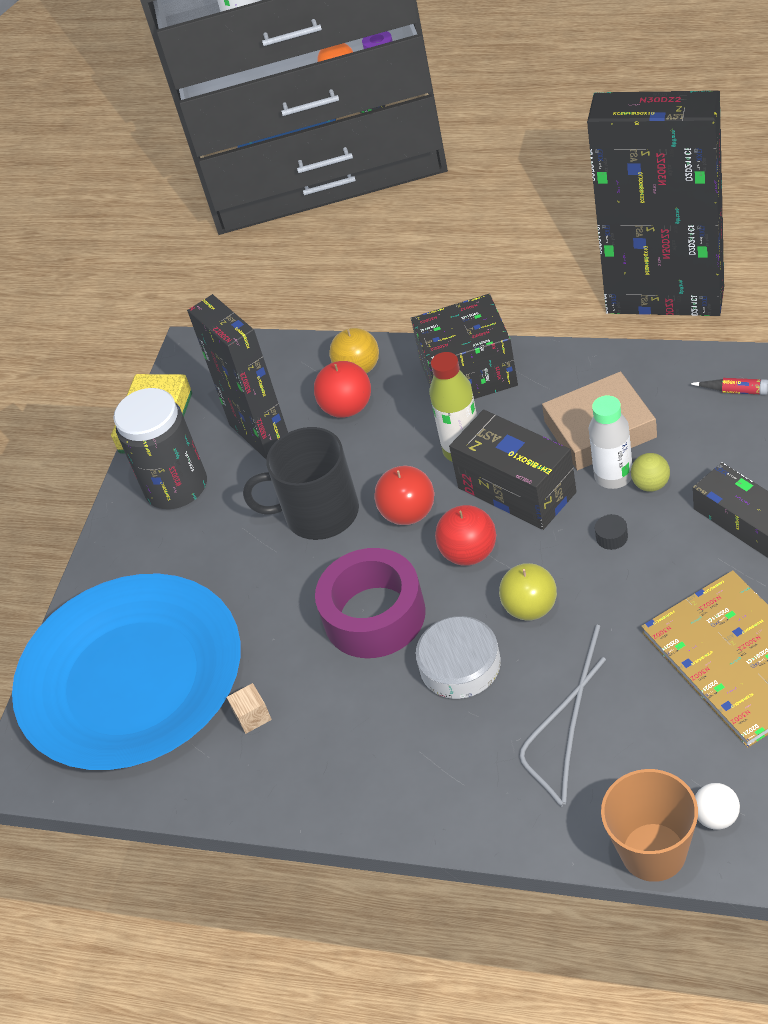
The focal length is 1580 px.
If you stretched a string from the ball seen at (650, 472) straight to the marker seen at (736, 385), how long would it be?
~0.18 meters

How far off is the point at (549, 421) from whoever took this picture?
~1.83 meters

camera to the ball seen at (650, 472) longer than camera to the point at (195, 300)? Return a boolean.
False

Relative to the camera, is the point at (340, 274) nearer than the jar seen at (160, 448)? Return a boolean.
False

